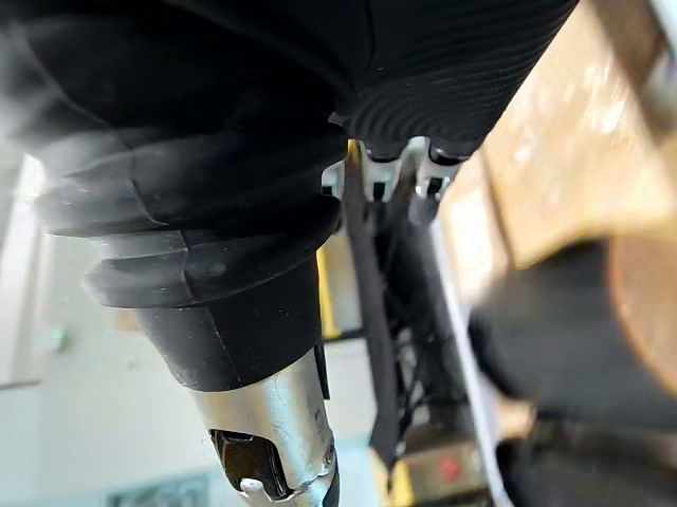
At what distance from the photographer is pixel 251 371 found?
73mm

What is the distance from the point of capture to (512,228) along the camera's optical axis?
0.321 metres

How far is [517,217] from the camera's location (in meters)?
0.311

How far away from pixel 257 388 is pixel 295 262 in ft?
0.109

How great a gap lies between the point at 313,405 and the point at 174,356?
0.128 feet

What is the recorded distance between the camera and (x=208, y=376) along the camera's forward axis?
0.072 metres

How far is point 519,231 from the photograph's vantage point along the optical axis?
31.1 centimetres

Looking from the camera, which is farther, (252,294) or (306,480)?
(306,480)

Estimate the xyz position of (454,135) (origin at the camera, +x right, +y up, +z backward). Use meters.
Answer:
(0.038, 0.040, -0.096)

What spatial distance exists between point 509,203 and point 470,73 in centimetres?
29.8

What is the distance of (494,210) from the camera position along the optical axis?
0.343 m

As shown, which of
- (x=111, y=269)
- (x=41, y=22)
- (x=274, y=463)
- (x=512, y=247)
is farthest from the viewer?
(x=512, y=247)

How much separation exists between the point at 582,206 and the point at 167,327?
29.4 centimetres

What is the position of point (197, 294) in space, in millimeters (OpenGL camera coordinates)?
(-24, -5, -57)

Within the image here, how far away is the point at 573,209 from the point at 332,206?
0.865ft

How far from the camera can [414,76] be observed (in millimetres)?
64

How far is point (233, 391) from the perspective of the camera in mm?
75

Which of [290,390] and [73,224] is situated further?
[290,390]

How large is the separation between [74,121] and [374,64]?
0.161ft

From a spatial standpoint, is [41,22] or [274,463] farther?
[274,463]

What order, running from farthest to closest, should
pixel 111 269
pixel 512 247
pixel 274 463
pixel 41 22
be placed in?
pixel 512 247 > pixel 274 463 > pixel 111 269 > pixel 41 22

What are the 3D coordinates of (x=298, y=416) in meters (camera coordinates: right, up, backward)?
(-0.008, -0.039, -0.084)

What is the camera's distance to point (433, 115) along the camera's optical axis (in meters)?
0.082
